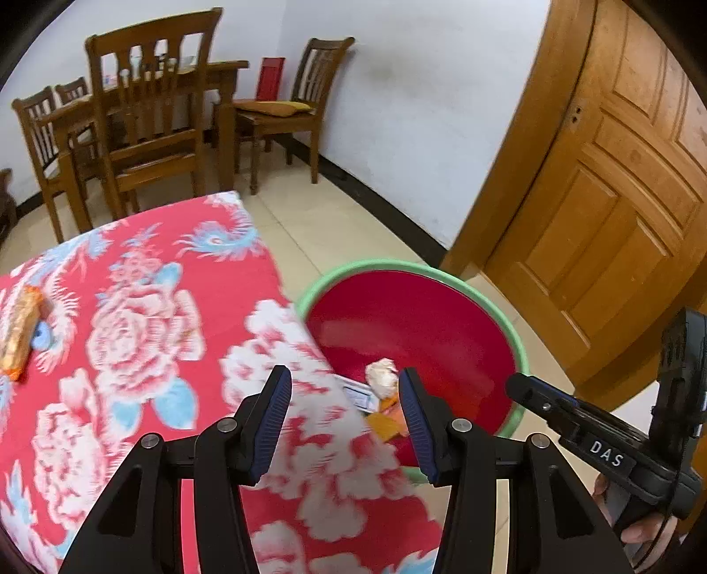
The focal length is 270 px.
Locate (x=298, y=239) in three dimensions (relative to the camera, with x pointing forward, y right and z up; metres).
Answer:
(1.174, -0.217, 0.274)

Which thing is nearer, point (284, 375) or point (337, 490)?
point (284, 375)

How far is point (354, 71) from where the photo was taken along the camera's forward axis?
108.1cm

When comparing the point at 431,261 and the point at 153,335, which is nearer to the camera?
the point at 153,335

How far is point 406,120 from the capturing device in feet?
3.313

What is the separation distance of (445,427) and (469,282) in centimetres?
126.6

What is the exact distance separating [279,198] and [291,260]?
0.509m

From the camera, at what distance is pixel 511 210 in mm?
957

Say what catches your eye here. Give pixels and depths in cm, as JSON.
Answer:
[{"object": "desk", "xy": [146, 310], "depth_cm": 18.9}]

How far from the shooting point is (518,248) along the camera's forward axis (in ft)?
3.475

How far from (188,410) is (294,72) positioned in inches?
79.59

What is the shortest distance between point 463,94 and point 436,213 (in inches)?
21.50

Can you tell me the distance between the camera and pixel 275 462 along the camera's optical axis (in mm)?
142

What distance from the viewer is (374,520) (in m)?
0.127

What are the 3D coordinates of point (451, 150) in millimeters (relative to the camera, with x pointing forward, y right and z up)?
(914, 415, 605)

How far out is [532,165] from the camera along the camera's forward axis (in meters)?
0.784

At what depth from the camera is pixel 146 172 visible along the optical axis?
0.662m

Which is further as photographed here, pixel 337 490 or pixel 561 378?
pixel 561 378
